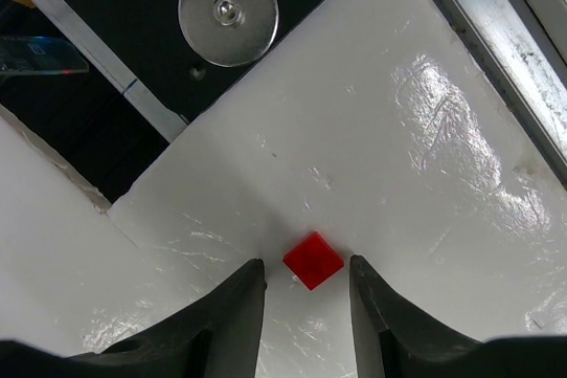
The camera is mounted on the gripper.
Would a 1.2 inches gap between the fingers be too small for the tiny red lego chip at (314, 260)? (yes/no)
No
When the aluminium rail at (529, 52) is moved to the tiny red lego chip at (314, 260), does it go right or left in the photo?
Left
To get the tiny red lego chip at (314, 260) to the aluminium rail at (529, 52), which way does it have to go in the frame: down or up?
Up
